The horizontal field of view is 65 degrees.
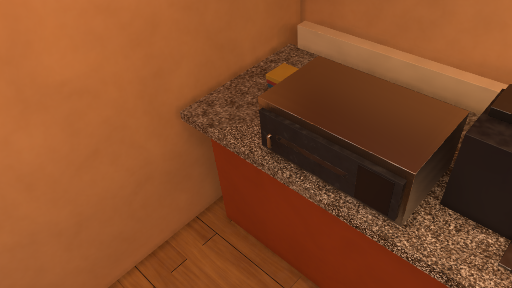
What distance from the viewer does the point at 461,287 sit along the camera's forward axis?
1.375m

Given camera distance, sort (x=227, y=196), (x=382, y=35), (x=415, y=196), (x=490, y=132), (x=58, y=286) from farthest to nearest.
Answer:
1. (x=227, y=196)
2. (x=382, y=35)
3. (x=58, y=286)
4. (x=415, y=196)
5. (x=490, y=132)

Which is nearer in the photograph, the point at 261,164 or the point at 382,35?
the point at 261,164

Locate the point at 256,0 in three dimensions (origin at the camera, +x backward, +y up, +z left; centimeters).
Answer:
(-235.6, 84.8, -0.3)

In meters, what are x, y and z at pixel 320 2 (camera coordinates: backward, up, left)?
(-2.550, 0.905, -0.412)

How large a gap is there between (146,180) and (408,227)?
57.45 inches

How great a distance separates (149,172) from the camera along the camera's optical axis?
2316 millimetres

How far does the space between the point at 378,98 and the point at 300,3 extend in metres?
1.259

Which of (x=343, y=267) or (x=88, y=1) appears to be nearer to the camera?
(x=88, y=1)

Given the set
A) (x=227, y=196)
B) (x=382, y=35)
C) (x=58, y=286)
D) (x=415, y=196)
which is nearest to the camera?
(x=415, y=196)

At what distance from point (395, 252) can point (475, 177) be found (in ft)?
1.318

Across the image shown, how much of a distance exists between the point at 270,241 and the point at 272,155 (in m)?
0.820

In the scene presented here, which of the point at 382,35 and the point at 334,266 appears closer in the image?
the point at 334,266

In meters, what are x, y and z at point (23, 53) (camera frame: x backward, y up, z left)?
(-1.548, 0.351, 0.903)

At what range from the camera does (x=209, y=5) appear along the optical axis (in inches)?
83.28

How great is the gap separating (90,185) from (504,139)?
184.0 cm

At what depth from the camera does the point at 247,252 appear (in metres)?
2.584

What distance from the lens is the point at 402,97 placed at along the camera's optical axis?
1.674 metres

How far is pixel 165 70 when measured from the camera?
2.086 m

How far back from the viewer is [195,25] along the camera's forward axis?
6.902ft

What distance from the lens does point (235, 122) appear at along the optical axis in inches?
83.40

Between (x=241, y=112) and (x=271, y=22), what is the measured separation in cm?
72.3

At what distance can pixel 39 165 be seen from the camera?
5.892 feet
